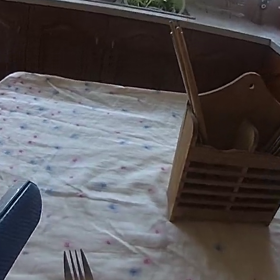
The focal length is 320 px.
**Along the viewing direction, how far away is the cloth-covered table at (59,143)?**
19.6 inches.

**In this picture, how far from the camera is pixel (177,105)?**
25.6 inches.

**So how far is the cloth-covered table at (59,143) from pixel (197,135)?**
9.8 inches.

**Estimate how far from the lens pixel (234,60) is.**
53.6 inches.

**Range to pixel (197,135)?**
13.2 inches.

**If I'm looking through this camera, how far away is pixel (224,79)?**
55.6 inches.

